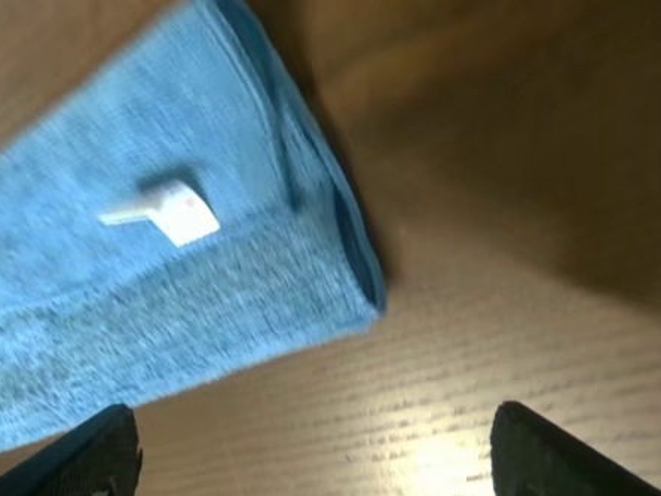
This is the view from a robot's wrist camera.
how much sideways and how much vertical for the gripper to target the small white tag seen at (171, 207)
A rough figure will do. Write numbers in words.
left four centimetres; up two centimetres

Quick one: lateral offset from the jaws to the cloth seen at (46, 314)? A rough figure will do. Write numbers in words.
left eleven centimetres

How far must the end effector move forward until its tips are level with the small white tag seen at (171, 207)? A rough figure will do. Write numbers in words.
eight centimetres

